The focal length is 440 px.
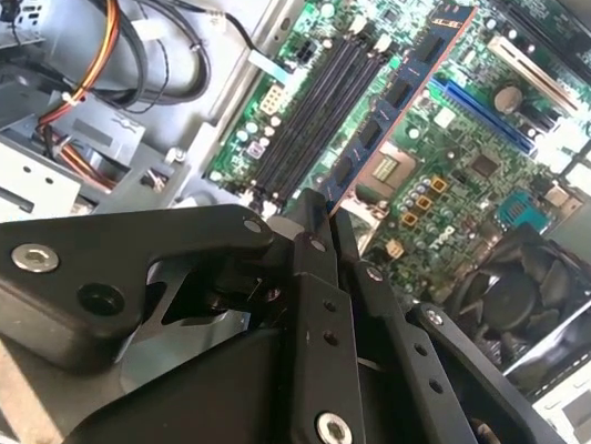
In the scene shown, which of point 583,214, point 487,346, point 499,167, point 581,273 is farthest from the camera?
point 499,167

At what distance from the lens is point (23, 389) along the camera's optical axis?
6.2 centimetres

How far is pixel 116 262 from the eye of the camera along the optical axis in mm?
78

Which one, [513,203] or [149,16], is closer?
[149,16]

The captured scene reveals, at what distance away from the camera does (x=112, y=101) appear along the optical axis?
0.947ft

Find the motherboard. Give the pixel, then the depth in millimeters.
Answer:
(482,132), 339 millimeters

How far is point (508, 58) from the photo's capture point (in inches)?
11.81

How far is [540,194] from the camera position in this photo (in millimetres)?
347

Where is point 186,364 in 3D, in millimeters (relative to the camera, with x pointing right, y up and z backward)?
(-18, -23, -71)

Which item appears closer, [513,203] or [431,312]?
[431,312]

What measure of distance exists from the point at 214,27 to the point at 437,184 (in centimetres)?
20.8

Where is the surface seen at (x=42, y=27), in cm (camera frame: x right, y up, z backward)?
(-17.9, 13.8, -31.4)

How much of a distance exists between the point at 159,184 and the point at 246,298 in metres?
0.240

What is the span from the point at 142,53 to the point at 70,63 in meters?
0.071

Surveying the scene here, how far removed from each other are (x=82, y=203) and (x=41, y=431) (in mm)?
214

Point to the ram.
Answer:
(396, 99)

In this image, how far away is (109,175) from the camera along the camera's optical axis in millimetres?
348

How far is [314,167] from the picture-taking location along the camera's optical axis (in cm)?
35.4

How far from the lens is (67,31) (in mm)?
321
